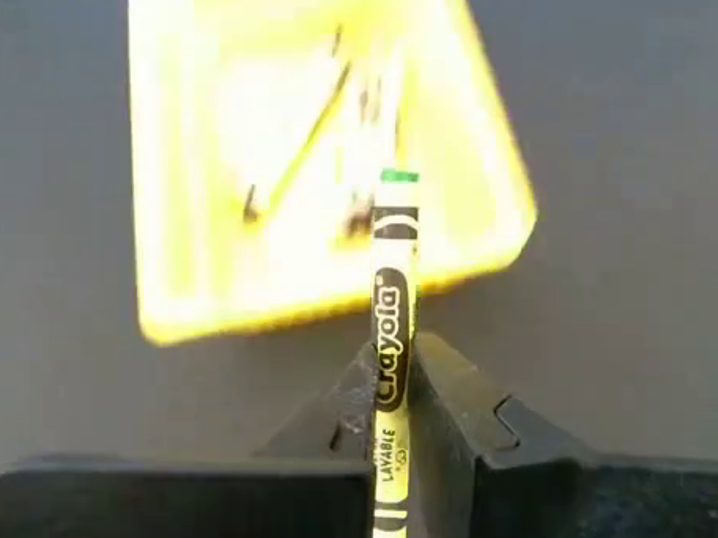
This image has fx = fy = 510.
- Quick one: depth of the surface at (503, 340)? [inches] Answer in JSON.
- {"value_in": 7.4}
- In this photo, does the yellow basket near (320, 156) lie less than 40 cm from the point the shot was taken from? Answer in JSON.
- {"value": true}
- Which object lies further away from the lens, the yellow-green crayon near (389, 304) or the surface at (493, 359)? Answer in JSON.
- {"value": "surface at (493, 359)"}
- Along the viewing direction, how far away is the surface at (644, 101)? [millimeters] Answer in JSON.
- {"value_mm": 211}
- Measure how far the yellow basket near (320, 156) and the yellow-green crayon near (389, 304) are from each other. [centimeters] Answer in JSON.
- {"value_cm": 13.4}
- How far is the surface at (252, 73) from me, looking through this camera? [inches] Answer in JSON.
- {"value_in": 9.2}
